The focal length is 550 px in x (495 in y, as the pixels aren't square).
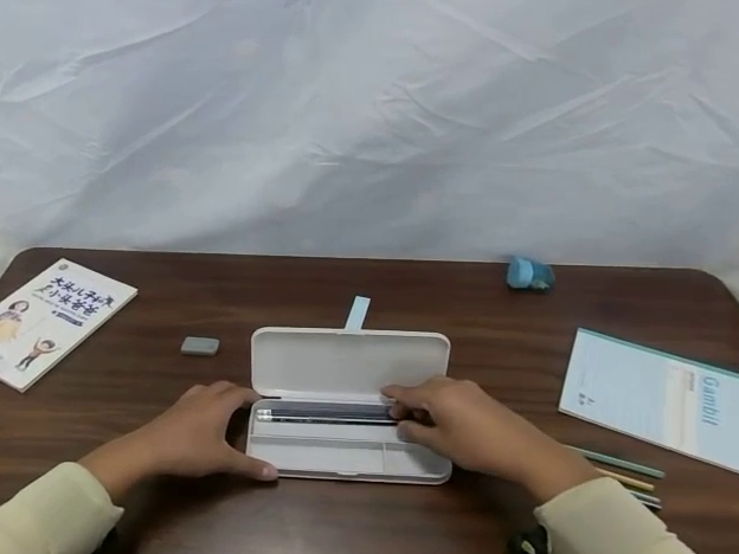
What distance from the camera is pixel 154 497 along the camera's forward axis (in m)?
0.503

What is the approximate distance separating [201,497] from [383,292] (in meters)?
0.382

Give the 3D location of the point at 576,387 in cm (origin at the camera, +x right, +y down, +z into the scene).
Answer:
(22.3, 13.7, 66.6)

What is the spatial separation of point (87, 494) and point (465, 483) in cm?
35.6

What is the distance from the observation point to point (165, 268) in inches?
30.80

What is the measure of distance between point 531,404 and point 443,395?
165mm

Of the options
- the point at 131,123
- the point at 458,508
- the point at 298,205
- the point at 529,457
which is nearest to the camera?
the point at 529,457

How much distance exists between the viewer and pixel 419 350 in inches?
22.91

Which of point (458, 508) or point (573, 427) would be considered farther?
point (573, 427)

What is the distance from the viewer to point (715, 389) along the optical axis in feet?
2.251

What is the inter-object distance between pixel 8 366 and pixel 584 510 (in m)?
0.603

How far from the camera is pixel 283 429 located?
568mm

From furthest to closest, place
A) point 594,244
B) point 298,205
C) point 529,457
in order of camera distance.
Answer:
point 594,244
point 298,205
point 529,457

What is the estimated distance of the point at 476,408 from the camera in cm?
49.6

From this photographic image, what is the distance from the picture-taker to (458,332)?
0.714 m

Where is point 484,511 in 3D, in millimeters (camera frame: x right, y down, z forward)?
(106, 246, 542)

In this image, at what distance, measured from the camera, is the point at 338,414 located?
23.31 inches

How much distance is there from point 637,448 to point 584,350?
134mm

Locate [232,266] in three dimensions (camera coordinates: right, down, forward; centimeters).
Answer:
(-20.1, -1.8, 79.5)

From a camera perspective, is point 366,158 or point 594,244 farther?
point 594,244

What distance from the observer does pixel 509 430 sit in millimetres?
477

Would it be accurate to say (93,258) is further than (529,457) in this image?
Yes

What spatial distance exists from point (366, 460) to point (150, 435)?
22.1cm
